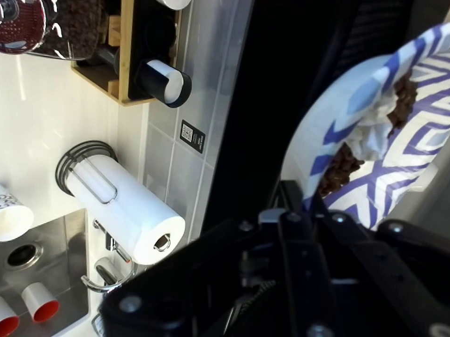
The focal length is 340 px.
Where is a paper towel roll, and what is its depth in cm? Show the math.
Pixel: (142, 223)
Edges: (106, 229), (143, 185)
Apparent size = sqrt((143 - 106)^2 + (229 - 185)^2) = 57 px
Real size: about 12.7 cm
Depth = focal length * real size / apparent size = 340 * 12.7 / 57 = 75.8 cm
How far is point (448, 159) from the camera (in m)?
0.432
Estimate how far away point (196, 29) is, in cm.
66.3
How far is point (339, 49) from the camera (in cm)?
15.7
